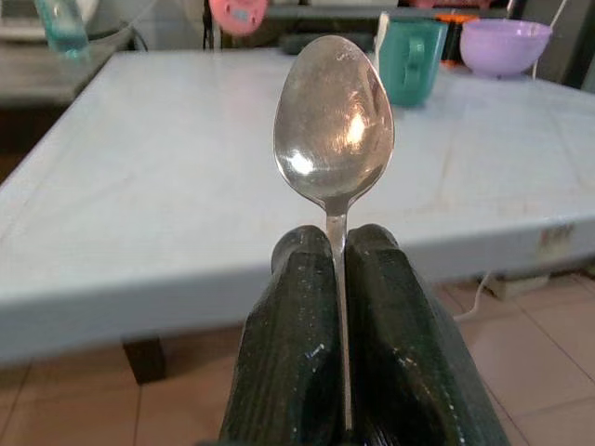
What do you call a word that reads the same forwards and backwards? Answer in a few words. A palindrome
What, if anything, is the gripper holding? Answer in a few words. A metal spoon
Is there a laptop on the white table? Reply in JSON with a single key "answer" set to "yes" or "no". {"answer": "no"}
In this picture, how far from the camera is the spot at <591, 213>, in metres? Round it. About 0.26m.
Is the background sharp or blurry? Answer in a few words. Somewhat blurry
How much farther away does the spot at <198, 414> sit than the spoon at <335, 121>, in metres? Round it. About 0.72m.
What is the distance between the camera and the spot at <137, 138>, in metres? Round it. About 0.35m.
